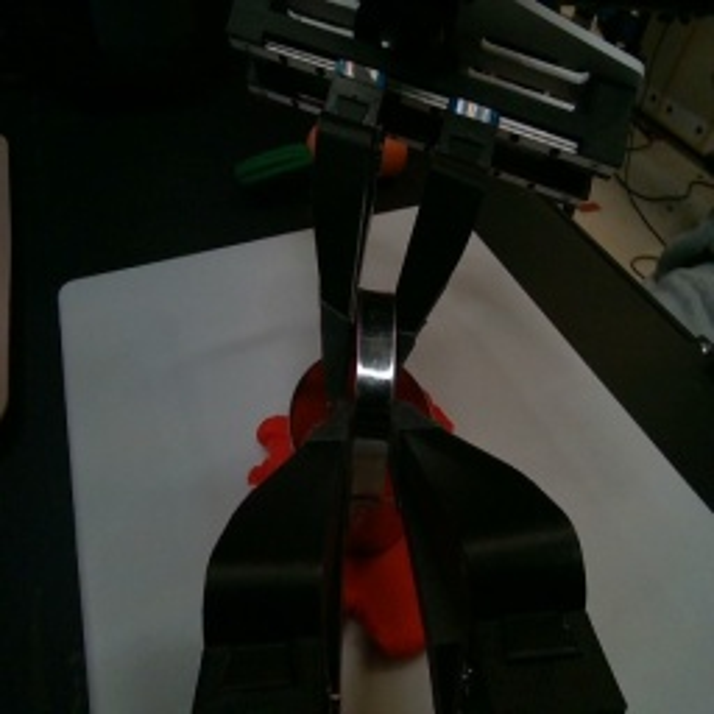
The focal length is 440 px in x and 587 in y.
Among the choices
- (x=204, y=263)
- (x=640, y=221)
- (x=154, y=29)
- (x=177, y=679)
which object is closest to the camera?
(x=177, y=679)

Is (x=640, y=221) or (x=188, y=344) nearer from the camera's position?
(x=188, y=344)

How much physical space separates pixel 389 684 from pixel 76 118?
317 millimetres

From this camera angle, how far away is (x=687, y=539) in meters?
0.199

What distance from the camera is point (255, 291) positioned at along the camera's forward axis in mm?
231

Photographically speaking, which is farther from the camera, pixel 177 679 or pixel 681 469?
pixel 681 469

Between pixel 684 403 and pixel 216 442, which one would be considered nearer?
pixel 216 442

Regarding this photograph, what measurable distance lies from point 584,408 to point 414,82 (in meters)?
0.157

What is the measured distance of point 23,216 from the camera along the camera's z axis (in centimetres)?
23.3

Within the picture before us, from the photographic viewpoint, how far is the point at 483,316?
9.99 inches

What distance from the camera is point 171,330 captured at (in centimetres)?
20.8

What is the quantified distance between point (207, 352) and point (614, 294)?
263mm

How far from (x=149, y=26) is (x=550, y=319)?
1.145 ft

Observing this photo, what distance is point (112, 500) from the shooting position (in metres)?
0.161

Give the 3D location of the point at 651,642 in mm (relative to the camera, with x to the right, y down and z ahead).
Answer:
(116, 84, 170)

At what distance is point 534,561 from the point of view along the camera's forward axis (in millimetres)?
71

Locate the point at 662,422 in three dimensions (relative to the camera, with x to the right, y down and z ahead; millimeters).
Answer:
(168, 26, 238)

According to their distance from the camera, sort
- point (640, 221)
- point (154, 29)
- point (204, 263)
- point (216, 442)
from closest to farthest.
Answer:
point (216, 442)
point (204, 263)
point (154, 29)
point (640, 221)

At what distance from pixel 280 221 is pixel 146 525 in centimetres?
15.9

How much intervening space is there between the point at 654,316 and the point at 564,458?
0.458 feet

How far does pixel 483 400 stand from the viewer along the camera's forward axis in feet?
0.722

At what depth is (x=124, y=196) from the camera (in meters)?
0.256

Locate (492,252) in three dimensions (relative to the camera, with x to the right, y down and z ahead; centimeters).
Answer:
(9.0, -5.4, 29.3)
